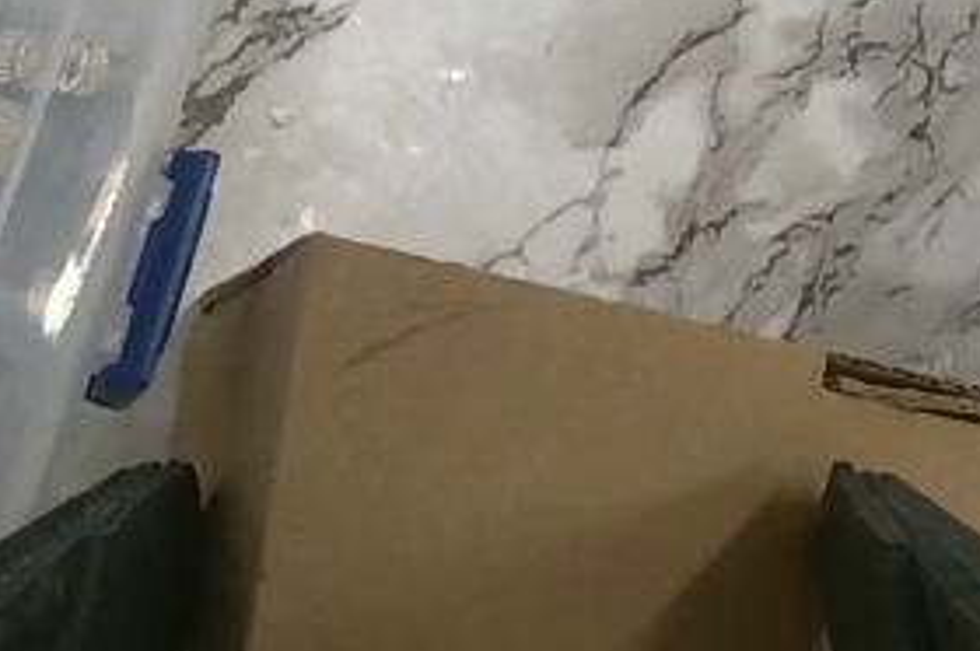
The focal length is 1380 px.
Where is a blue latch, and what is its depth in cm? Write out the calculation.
Pixel: (173, 243)
Edges: (114, 406), (201, 151)
Apparent size = sqrt((201 - 114)^2 + (406 - 151)^2) = 269 px
True size ≈ 3.5 cm
Distance from the camera = focal length * true size / apparent size = 1380 * 3.5 / 269 = 18.0 cm
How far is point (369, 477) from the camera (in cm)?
13.2
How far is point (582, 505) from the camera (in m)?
0.140
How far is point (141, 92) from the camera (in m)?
0.186
